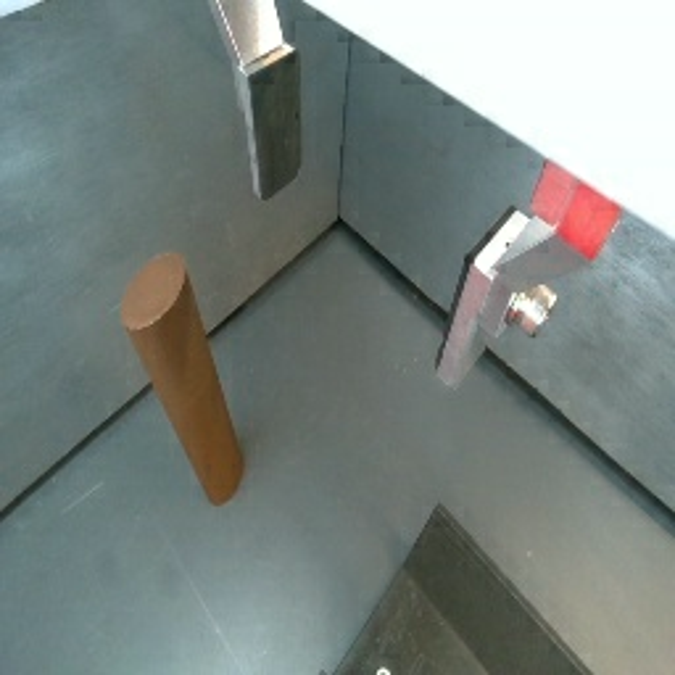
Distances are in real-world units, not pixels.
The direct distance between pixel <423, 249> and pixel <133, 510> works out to 28 centimeters.
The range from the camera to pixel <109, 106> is 30 centimeters.
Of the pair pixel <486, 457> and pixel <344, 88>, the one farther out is pixel <344, 88>.
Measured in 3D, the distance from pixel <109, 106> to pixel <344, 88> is 21 centimeters.
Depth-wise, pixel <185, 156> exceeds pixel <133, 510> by 5 centimeters.
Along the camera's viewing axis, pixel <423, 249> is 36 centimeters out.
